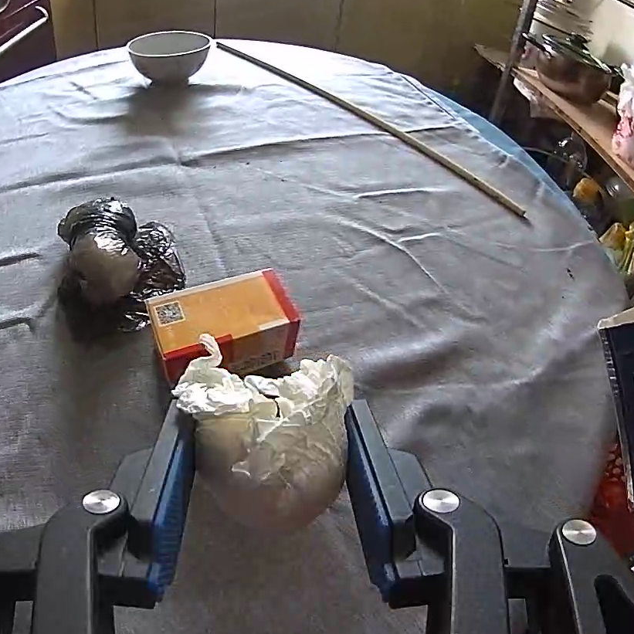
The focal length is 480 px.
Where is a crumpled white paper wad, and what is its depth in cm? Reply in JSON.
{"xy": [277, 445], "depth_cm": 9.8}
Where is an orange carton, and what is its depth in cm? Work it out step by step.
Position in the image: (223, 326)
Edges: (155, 347), (297, 311)
Size in the image = √((297 − 155)² + (347 − 311)²) = 146 px
Physical size ≈ 8.4 cm
Distance = focal length × physical size / size in the image = 480 × 8.4 / 146 = 27.6 cm
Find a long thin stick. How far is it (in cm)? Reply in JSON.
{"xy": [374, 125], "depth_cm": 55.2}
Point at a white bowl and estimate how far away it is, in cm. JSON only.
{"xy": [171, 55], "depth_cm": 54.3}
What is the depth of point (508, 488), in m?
0.251
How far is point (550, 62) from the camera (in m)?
0.815
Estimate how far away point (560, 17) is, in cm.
102.3
